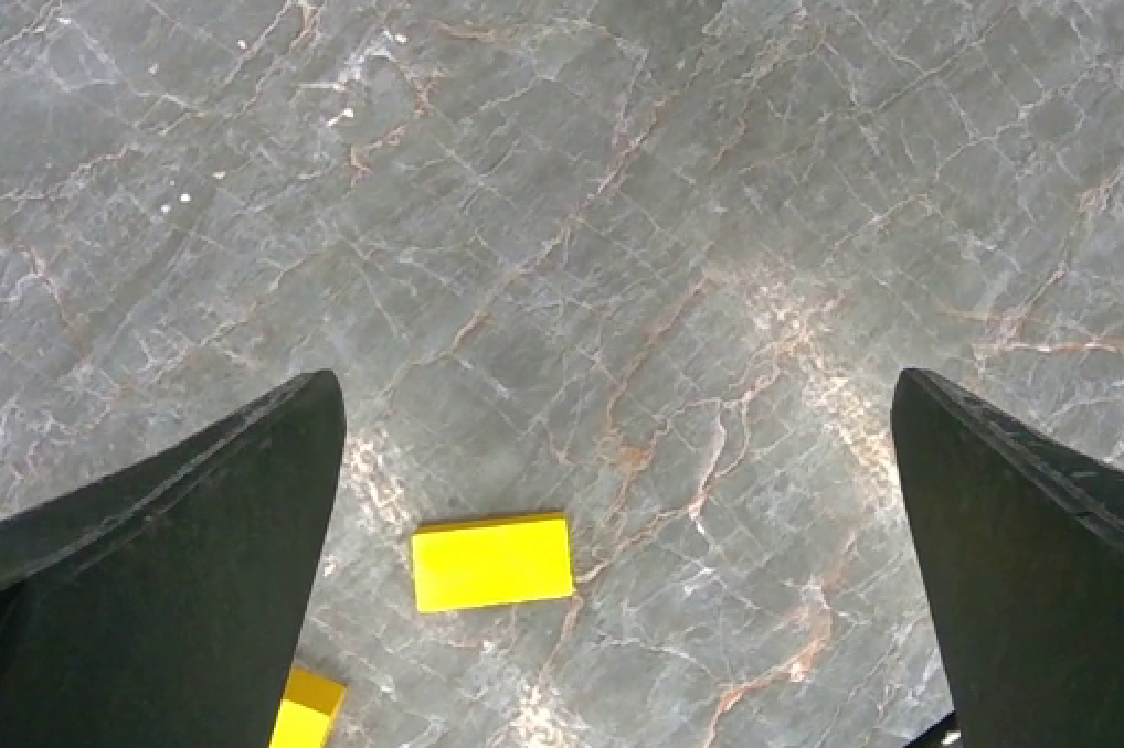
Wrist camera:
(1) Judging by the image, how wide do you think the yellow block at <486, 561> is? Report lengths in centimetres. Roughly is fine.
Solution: ~3 centimetres
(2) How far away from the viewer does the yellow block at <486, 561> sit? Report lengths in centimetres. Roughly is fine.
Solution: ~31 centimetres
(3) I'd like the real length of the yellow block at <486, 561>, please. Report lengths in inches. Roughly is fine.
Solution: ~2 inches
